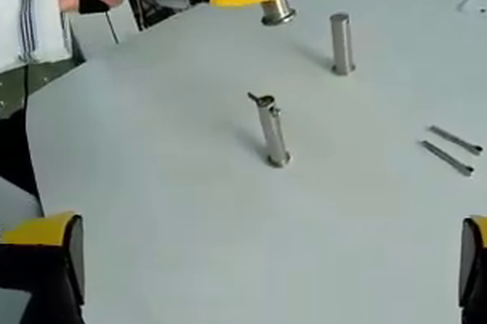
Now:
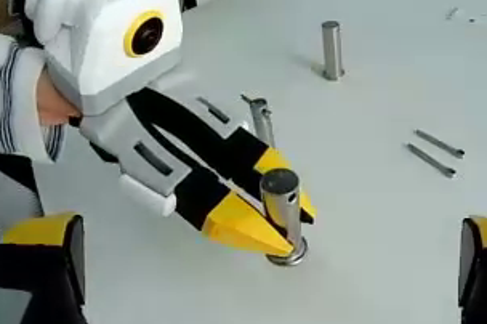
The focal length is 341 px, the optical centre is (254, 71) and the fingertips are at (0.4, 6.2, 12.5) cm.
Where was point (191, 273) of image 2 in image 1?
[195, 276]
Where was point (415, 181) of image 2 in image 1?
[428, 179]
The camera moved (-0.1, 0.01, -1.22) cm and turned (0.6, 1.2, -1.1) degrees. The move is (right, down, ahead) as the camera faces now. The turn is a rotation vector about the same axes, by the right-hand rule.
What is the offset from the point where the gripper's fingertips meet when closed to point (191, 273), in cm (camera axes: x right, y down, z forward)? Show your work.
Match in image 1: (195, 276)
Lens distortion: too large to triangulate
Estimated depth ~ 20.4 cm
Right of the camera ~ -4.4 cm
Down from the camera ~ 14.0 cm
Offset = (right, down, depth) - fingertips = (-4.4, 14.0, 20.4) - (0.4, 6.2, 12.5) = (-4.8, 7.8, 7.9) cm
Between the fingers? no
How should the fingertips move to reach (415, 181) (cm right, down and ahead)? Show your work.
Match in image 1: (428, 179)
Lens distortion: too large to triangulate
Estimated depth ~ 23.7 cm
Right of the camera ~ 12.6 cm
Down from the camera ~ 8.6 cm
Offset = (right, down, depth) - fingertips = (12.6, 8.6, 23.7) - (0.4, 6.2, 12.5) = (12.2, 2.4, 11.2) cm
Between the fingers? no
